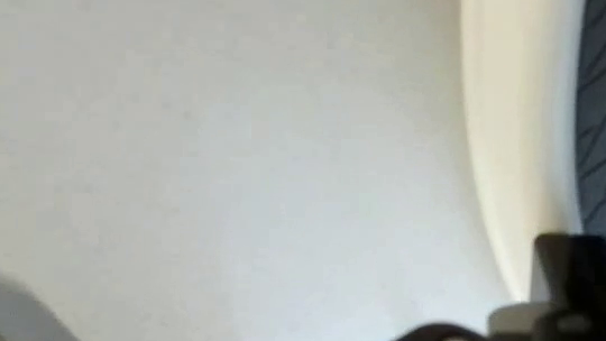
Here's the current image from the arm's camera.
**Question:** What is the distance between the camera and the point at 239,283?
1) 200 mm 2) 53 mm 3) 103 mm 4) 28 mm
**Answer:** 1

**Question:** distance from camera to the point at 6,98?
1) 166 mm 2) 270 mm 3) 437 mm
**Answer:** 1

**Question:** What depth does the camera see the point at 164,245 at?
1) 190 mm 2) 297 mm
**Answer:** 1

